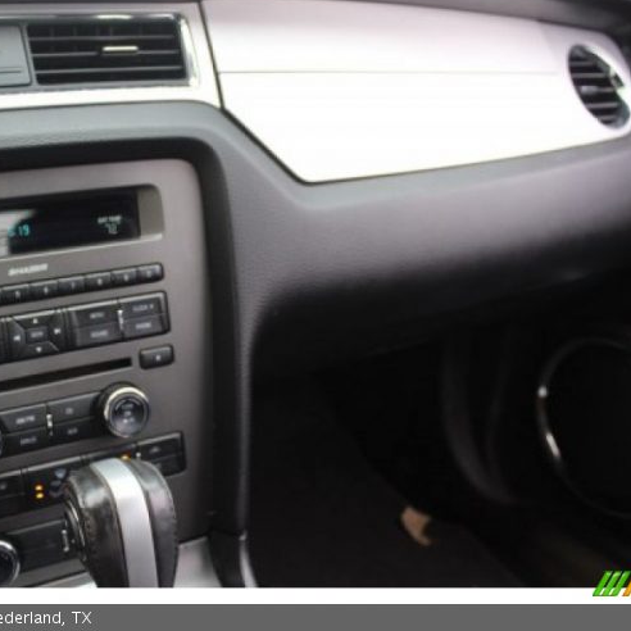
Query: what is distance between the dashboard panel @ (16, 357) and the gear shift lever @ (123, 523)
Report lengths in cm. A rough figure will do.
Result: 14 cm
Query: Looking at this photo, what's the depth of the radio display screen @ (8, 230) (cm)? A rough figure will do.
Result: 86 cm
Query: how far away is the gear shift lever @ (123, 523) from the camera in this shot
Report lengths in cm. A rough figure will do.
Result: 79 cm
Query: Camera distance of the dashboard panel @ (16, 357) (cm)? A rough figure will do.
Result: 86 cm
Query: From the camera, how far is the surface at (130, 363) (cm)? A rough figure will do.
Result: 90 cm
Query: Tell me the distance from the viewpoint to the climate control panel @ (28, 487). Report lengths in cm. A rough figure will do.
Result: 88 cm
